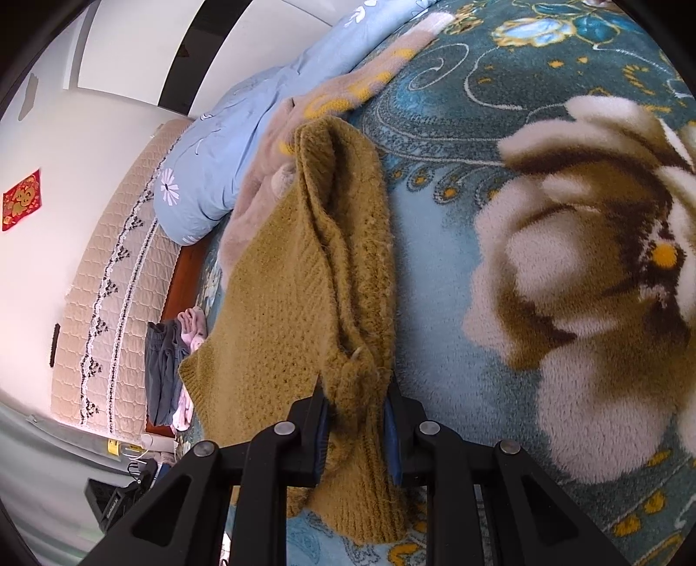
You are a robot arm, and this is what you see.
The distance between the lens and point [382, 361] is 0.115m.
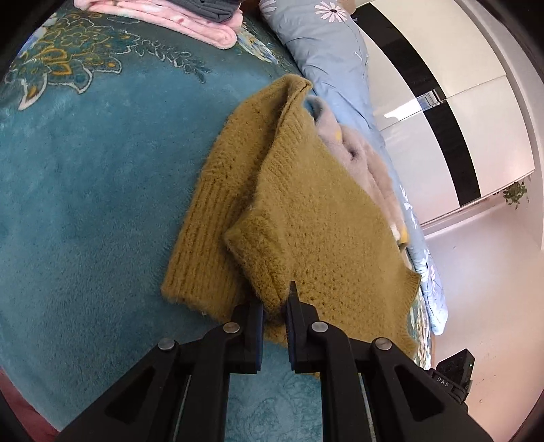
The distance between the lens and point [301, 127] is 0.179m.
